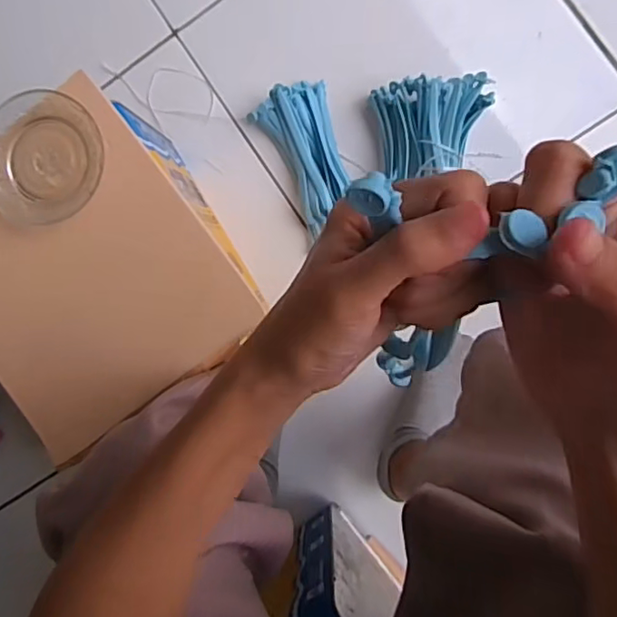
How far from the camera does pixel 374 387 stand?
28.34 inches

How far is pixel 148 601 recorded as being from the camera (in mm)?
266

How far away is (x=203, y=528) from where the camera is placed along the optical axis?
10.61 inches

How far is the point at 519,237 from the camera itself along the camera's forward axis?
17.4 cm

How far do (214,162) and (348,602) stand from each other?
500 millimetres

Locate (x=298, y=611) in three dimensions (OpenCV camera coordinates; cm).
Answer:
(-1.7, 27.0, 53.5)

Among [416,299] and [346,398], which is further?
[346,398]

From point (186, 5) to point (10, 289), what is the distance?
1.495 ft

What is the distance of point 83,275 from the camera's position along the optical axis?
18.82 inches

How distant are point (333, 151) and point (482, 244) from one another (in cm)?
52.6

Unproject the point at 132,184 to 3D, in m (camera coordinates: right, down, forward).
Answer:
(-0.156, -0.110, 0.455)

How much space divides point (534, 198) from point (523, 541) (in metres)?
0.229

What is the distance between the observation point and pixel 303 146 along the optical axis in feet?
2.187

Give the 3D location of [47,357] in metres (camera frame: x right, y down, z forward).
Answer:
(-0.244, 0.043, 0.485)

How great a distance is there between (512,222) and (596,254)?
0.075ft

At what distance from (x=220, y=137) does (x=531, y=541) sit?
1.797 ft

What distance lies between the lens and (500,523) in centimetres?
35.6

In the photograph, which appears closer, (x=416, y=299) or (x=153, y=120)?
(x=416, y=299)

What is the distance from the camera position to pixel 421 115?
65.0cm

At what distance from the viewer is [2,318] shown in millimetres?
475
